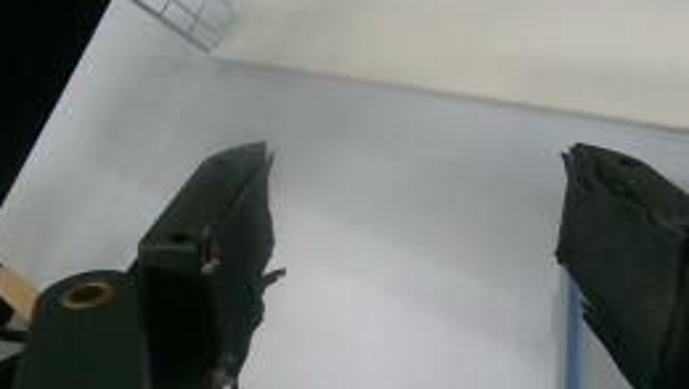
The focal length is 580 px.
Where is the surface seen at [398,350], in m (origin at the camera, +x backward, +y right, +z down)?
(-0.292, 0.027, 0.078)

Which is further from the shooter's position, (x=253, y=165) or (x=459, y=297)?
(x=459, y=297)

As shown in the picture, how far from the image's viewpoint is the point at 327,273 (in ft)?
1.086

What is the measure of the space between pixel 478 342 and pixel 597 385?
8.2 centimetres

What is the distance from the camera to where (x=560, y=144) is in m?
0.276

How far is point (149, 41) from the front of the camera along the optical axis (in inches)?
20.90

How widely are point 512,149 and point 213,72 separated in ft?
0.865

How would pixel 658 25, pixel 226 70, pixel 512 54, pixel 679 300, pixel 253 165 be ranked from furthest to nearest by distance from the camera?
pixel 226 70 > pixel 512 54 > pixel 658 25 > pixel 253 165 > pixel 679 300

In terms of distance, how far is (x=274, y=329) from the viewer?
0.341 m

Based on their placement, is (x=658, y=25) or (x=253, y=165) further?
(x=658, y=25)

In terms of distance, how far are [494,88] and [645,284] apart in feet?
0.747

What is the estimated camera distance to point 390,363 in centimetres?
29.2

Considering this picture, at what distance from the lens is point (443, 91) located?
0.308 metres

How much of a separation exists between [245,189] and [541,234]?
21.2 centimetres

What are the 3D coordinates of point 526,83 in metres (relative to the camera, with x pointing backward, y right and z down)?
(-0.280, 0.090, -0.055)

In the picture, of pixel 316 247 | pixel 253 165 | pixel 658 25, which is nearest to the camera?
pixel 253 165

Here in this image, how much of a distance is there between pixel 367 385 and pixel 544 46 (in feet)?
0.630

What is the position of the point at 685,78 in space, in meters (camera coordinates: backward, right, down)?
(-0.237, 0.145, -0.049)

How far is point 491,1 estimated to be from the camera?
0.306m

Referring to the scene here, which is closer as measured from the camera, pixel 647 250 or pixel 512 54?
pixel 647 250

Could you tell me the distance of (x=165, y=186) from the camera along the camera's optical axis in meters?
0.446

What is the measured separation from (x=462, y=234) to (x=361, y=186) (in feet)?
0.235

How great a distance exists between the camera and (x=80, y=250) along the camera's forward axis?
1.583ft
